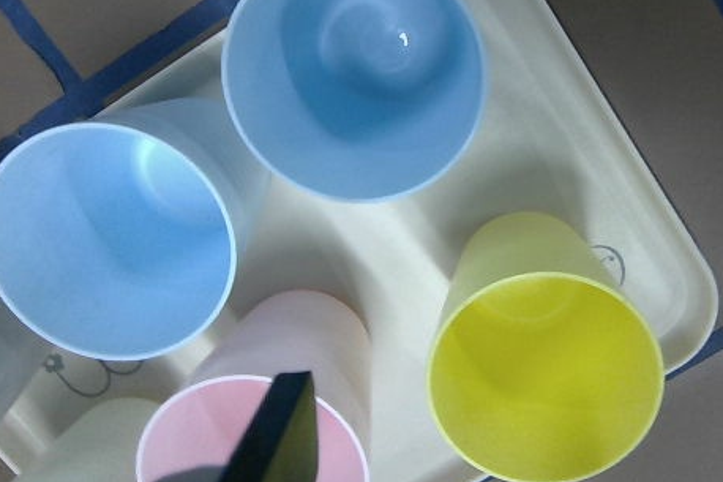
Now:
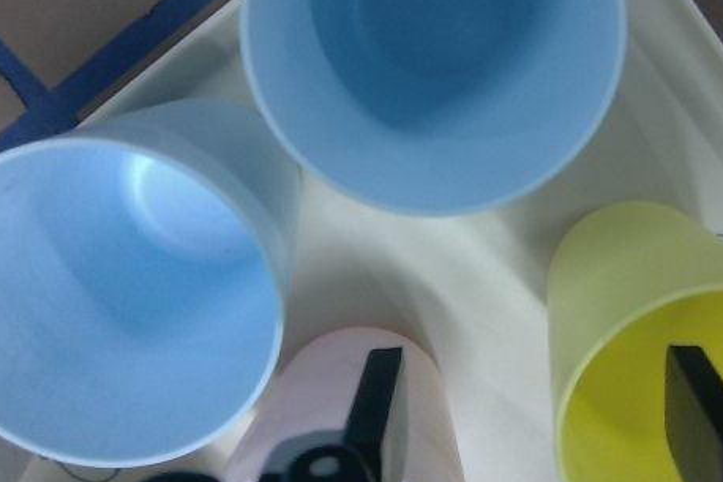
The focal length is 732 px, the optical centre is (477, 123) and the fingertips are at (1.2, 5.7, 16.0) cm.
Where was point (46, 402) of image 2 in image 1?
[63, 311]
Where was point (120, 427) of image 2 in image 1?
[113, 334]
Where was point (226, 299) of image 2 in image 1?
[201, 254]
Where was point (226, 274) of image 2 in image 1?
[201, 233]
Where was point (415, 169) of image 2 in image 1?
[343, 169]
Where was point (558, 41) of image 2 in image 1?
[458, 86]
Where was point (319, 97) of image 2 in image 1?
[280, 110]
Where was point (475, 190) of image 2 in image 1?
[386, 185]
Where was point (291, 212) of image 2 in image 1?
[254, 192]
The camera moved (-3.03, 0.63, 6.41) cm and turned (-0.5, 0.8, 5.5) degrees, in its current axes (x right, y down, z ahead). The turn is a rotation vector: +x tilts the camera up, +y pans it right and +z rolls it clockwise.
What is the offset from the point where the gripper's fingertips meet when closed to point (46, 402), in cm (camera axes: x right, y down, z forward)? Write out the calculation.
Same point in image 1: (63, 311)
Lens distortion: small
Corrected for the turn = (63, 311) rotated by (0.5, -0.8, -5.5) degrees = (70, 345)
Parallax in y = 345 - 402 = -57 px
Pixels from centre = 345 - 123 = 222 px
Depth = (focal length · move down - pixels from centre · move ahead) / parallax = (732 · 0.63 - 222 · 6.41) / (-57) = (461.16 - 1423.02) / (-57) = -961.86 / (-57) = 16.9 cm
Right of the camera = (x - centre x) · depth / focal length = (46 - 477) · 16.9 / 732 = -10.0 cm
Down from the camera = (y - centre y) · depth / focal length = (402 - 123) · 16.9 / 732 = 6.4 cm
From the fingertips = (right, down, depth) - fingertips = (-10.0, 6.4, 16.9) - (1.2, 5.7, 16.0) = (-11.2, 0.7, 0.9) cm
Between the fingers? no
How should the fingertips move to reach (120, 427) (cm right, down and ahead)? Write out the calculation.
Same point in image 1: (113, 334)
Lens distortion: small
Corrected for the turn = (113, 334) rotated by (0.5, -0.8, -5.5) degrees = (123, 363)
Parallax in y = 363 - 427 = -64 px
Pixels from centre = 363 - 123 = 240 px
Depth = (focal length · move down - pixels from centre · move ahead) / parallax = (732 · 0.63 - 240 · 6.41) / (-64) = (461.16 - 1538.4) / (-64) = -1077.24 / (-64) = 16.8 cm
Right of the camera = (x - centre x) · depth / focal length = (120 - 477) · 16.8 / 732 = -8.2 cm
Down from the camera = (y - centre y) · depth / focal length = (427 - 123) · 16.8 / 732 = 7.0 cm
From the fingertips = (right, down, depth) - fingertips = (-8.2, 7.0, 16.8) - (1.2, 5.7, 16.0) = (-9.4, 1.3, 0.8) cm
Between the fingers? no
